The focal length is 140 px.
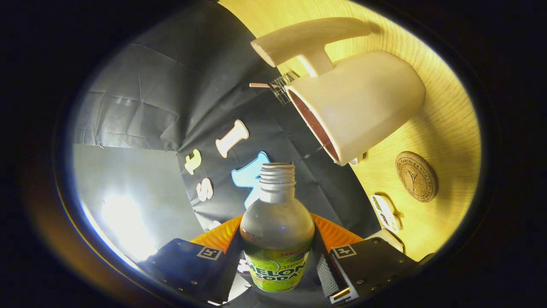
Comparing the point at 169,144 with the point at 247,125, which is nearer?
the point at 247,125

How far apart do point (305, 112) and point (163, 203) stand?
1.616m

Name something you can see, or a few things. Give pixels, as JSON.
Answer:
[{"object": "long straight handle", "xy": [312, 39]}, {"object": "pale wood-grain table", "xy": [448, 128]}, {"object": "green label", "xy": [277, 269]}, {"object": "stamped emblem", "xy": [416, 176]}]

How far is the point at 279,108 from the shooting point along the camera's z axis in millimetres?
744

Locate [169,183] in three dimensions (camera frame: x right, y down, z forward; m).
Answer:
(-1.158, 0.294, 1.160)

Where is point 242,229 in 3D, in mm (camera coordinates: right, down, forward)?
(-28, 64, 98)

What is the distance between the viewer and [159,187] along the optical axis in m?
1.061

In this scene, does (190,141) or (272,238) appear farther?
(190,141)

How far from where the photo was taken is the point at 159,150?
47.00 inches

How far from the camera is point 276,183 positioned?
0.097 meters

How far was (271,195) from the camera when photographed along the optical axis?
9.9cm

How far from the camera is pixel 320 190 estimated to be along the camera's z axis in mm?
606

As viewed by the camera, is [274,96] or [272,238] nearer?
[272,238]

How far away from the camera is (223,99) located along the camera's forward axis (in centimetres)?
87.5

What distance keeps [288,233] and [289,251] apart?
0.019 metres

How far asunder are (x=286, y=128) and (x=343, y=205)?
1.678 feet

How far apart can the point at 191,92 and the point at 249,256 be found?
3.570ft

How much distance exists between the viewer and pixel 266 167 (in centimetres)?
10.0
